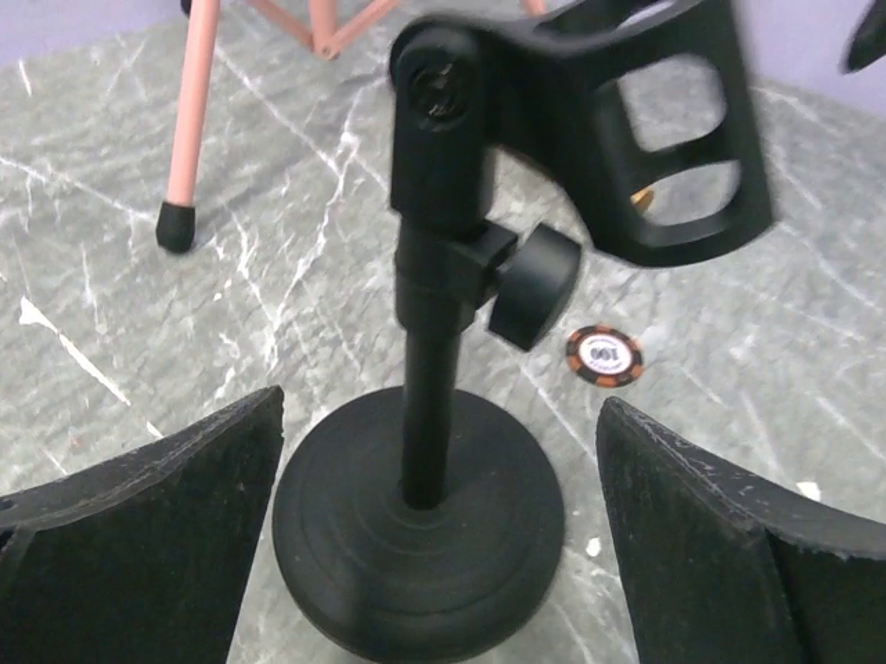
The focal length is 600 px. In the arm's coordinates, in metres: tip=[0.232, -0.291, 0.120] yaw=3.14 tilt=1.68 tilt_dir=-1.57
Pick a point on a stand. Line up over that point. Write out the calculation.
Stand: at (418, 505)
Going straight down, the gripper lands at: (428, 564)
Error right in the picture ≈ -0.005 m
Error up in the picture ≈ 0.021 m
Picture right, in the arm's axes = (cos(yaw), sin(yaw)) = (cos(3.14), sin(3.14)) = (-1.000, 0.002)
Picture up, in the arm's axes = (-sin(yaw), cos(yaw)) = (-0.002, -1.000)
Move = error right × picture right + error up × picture up = -0.005 × (-1.000, 0.002) + 0.021 × (-0.002, -1.000) = (0.005, -0.021) m
New position = tip + move = (0.232, -0.291) + (0.005, -0.021) = (0.237, -0.312) m
Length of the move = √(0.005² + (-0.021)²) = 0.022 m
Already lined up (within 0.02 m)? 0.022 ≥ 0.02, so no
